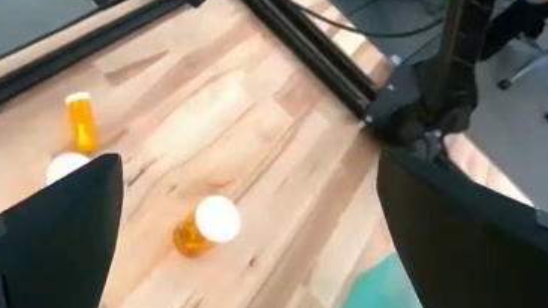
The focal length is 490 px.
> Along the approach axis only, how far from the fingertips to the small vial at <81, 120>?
Around 36.9 centimeters forward.
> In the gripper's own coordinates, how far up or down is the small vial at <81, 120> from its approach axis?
The gripper should go 14.9 centimeters down.
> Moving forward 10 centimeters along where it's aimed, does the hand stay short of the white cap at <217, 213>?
yes
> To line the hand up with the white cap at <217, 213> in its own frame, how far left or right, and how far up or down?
Go 0.2 centimeters right and 21.5 centimeters down.
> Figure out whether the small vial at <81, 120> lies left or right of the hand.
It's left for the small vial at <81, 120>.
